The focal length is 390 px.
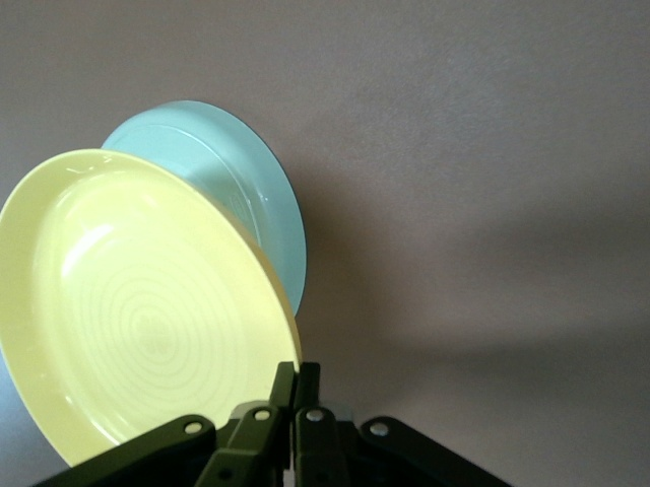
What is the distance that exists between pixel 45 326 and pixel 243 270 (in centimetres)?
14.3

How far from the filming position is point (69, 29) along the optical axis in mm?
285

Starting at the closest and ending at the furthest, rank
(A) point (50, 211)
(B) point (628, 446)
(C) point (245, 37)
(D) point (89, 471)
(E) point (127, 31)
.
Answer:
(D) point (89, 471), (B) point (628, 446), (A) point (50, 211), (C) point (245, 37), (E) point (127, 31)

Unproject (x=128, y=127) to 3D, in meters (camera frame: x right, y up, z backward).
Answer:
(-0.133, 0.079, -0.260)

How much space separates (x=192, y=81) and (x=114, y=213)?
0.105 m

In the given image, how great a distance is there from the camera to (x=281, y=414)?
0.121 m

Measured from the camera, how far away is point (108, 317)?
0.212 meters

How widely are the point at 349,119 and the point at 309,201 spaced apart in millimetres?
51

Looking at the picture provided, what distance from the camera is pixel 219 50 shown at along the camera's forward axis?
9.14 inches

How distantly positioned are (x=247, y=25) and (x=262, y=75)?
29 millimetres

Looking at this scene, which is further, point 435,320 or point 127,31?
point 127,31

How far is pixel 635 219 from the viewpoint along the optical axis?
0.525 ft

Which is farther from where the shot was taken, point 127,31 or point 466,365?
point 127,31

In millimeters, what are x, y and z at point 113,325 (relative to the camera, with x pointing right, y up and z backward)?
(-116, -44, -212)

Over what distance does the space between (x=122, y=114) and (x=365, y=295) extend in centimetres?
21.4

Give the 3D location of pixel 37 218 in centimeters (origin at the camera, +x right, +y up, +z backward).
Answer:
(-14.9, 1.4, -20.0)

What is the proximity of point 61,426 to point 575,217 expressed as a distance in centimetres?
28.7

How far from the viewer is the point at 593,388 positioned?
0.179 meters

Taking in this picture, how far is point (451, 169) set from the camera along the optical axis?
18.8 centimetres

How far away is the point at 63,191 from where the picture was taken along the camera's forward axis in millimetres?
192

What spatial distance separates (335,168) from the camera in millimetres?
215

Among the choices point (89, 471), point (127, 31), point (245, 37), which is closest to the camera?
point (89, 471)

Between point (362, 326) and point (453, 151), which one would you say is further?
point (362, 326)
